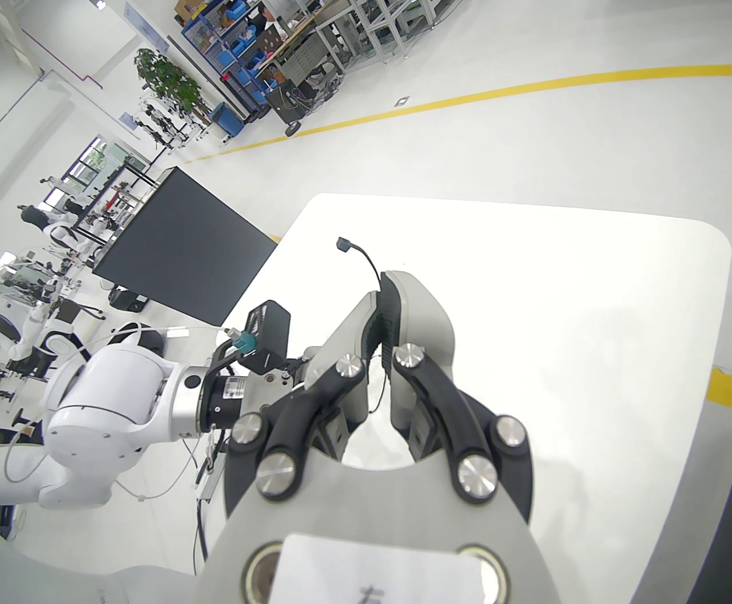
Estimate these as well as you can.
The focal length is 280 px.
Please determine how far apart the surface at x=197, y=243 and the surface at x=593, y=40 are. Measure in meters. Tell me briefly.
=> Around 3.02 m.
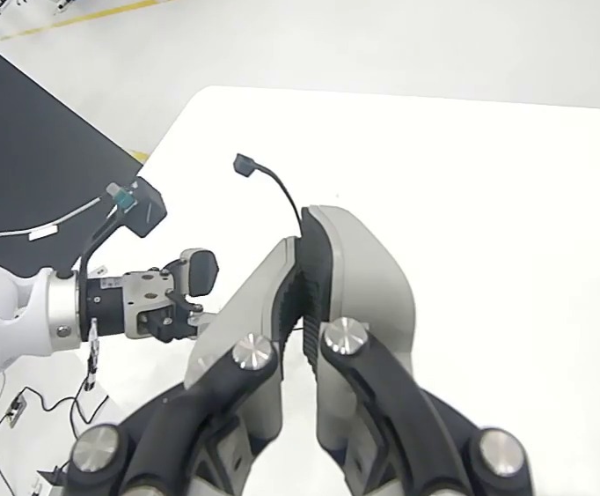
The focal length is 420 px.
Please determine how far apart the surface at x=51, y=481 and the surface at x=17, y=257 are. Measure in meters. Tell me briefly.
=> Around 0.94 m.
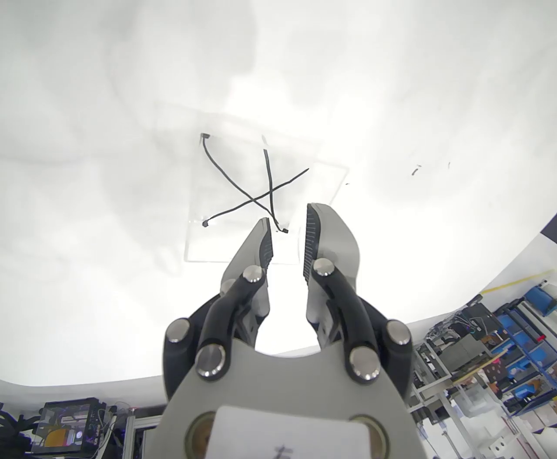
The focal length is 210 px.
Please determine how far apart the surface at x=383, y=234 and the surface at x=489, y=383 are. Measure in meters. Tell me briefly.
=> Around 5.23 m.
